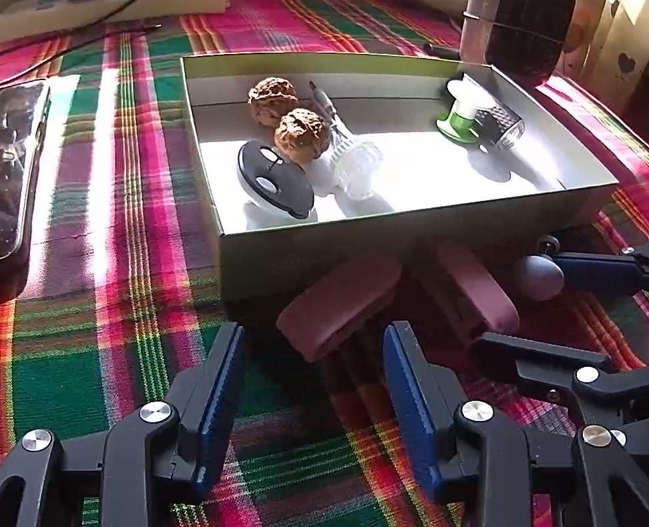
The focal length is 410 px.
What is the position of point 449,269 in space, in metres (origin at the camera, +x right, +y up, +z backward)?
(0.049, -0.003, -0.155)

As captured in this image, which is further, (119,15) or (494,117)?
(119,15)

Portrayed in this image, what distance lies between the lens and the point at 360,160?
0.186 m

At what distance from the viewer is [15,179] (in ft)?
0.513

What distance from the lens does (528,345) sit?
125 mm

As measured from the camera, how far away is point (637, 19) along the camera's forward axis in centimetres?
60.3

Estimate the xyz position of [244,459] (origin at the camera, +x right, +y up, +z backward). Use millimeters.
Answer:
(-25, -63, -119)

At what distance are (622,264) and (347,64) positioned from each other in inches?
7.96

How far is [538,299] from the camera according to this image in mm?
170

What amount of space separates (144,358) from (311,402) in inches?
2.38

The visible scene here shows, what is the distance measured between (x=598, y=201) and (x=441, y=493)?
227 millimetres

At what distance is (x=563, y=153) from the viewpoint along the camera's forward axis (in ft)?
0.808

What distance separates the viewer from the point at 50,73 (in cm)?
24.0

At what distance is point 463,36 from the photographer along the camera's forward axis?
33.6 cm

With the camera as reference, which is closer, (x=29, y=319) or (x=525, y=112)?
(x=29, y=319)

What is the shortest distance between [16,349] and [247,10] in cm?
40.2

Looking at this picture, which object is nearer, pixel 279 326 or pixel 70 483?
pixel 70 483
